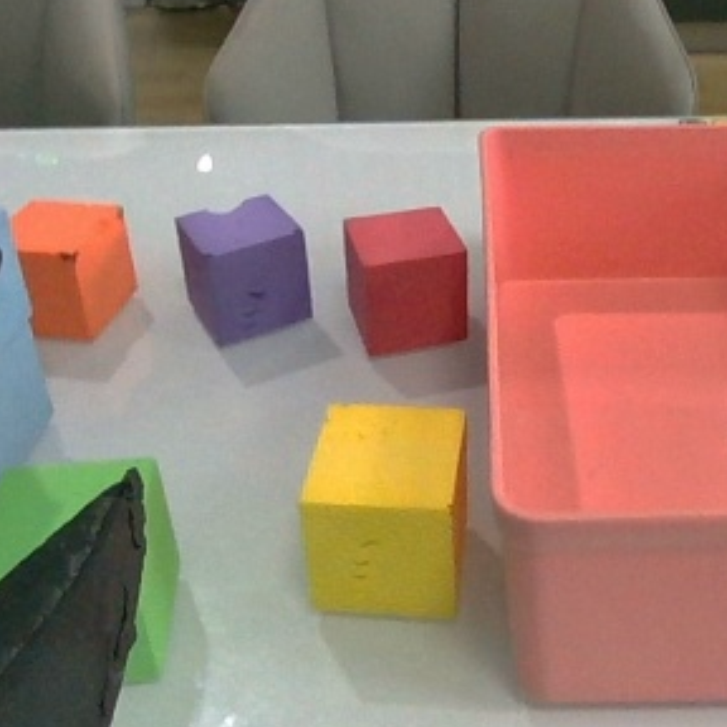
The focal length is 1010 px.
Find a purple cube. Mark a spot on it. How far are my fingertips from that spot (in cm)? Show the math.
Where the fingertips would meet: at (516, 495), depth ≈ 10.0 cm
Purple cube: at (243, 256), depth ≈ 56.9 cm
Ahead = object depth - fingertip depth = 56.9 - 10.0 = 46.9 cm
Right of the fingertips ≈ -11.8 cm
Down from the fingertips ≈ -3.0 cm
Straight-line distance = √(ahead² + right² + down²) = √(46.9² + (-11.8)² + (-3.0)²) = 48.5 cm
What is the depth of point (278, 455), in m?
0.51
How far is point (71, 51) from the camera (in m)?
1.00
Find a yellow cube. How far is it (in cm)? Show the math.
Location: (382, 490)
Edge pixels: (379, 615), (388, 406)
Size in pixels = √((388 - 379)² + (615 - 406)²) = 209 px
Physical size ≈ 8.6 cm
Distance = focal length × physical size / size in pixels = 1010 × 8.6 / 209 = 41.6 cm
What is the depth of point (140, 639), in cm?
38.1
